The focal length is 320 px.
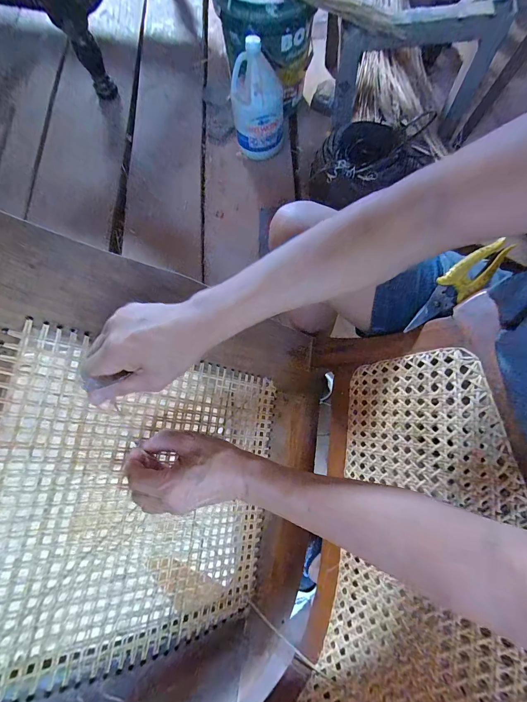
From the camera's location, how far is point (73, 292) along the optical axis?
1.093ft

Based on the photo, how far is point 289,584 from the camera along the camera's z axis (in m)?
0.487

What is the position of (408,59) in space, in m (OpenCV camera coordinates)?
(0.453, -0.912, 0.985)

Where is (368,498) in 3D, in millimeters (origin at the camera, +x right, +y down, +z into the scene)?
(96, 135, 289)

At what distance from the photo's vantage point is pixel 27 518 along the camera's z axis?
286 millimetres

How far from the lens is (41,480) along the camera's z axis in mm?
297

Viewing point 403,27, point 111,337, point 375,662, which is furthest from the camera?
point 403,27

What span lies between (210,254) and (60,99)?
807 millimetres

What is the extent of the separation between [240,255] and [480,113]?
0.850 meters

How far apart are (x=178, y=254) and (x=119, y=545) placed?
36.60 inches

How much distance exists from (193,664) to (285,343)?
17.21 inches

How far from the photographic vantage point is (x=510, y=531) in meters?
0.250

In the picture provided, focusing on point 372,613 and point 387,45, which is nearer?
point 372,613

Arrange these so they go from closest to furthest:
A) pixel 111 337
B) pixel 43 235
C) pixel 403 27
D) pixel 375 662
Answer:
pixel 111 337
pixel 43 235
pixel 375 662
pixel 403 27

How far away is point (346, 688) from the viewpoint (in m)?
0.350

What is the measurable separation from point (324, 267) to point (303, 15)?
0.986 m

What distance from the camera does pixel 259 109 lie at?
905 millimetres

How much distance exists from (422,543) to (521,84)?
51.66 inches

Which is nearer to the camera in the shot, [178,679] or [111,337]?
[111,337]

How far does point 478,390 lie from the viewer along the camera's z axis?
0.355 meters

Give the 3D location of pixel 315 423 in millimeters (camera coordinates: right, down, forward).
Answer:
(92, 127, 556)

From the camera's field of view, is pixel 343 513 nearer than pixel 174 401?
Yes

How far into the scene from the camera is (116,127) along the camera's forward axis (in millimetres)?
1191
